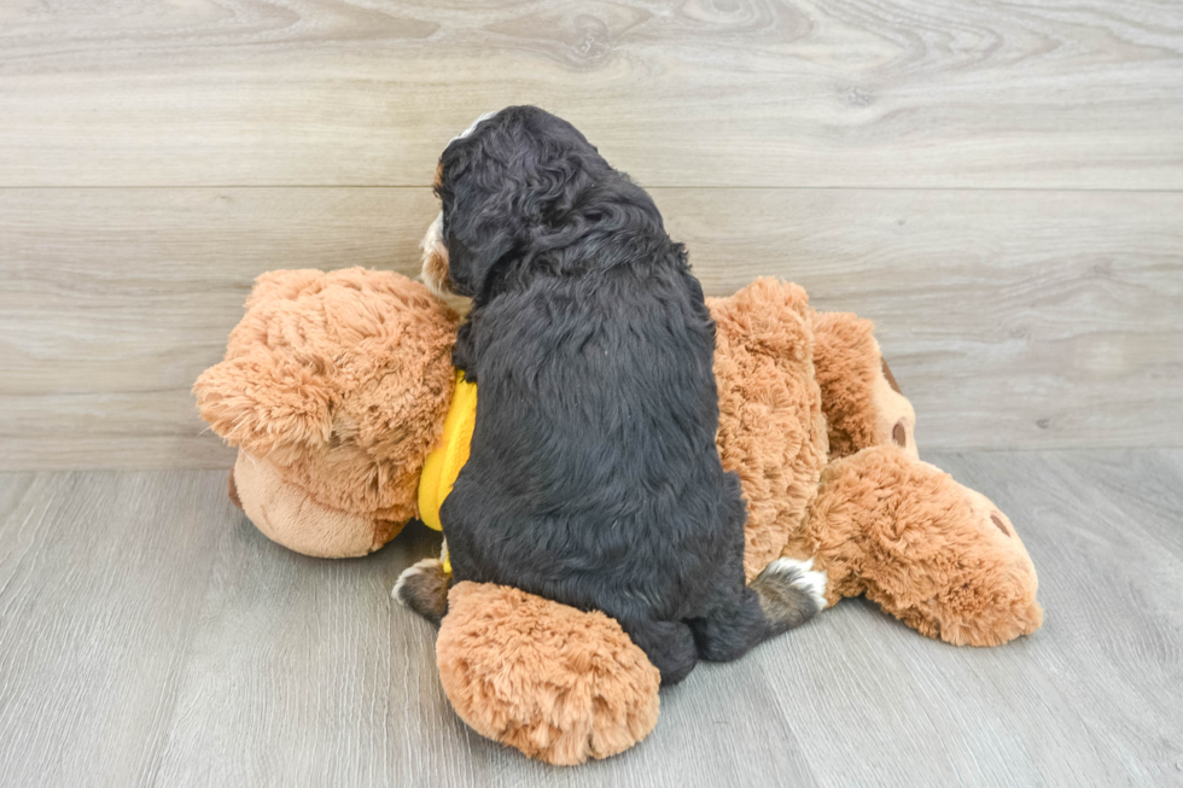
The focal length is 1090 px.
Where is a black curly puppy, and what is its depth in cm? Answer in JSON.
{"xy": [589, 401], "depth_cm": 50.3}
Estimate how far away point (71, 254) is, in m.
0.664
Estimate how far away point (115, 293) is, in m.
0.676
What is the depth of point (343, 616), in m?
0.591
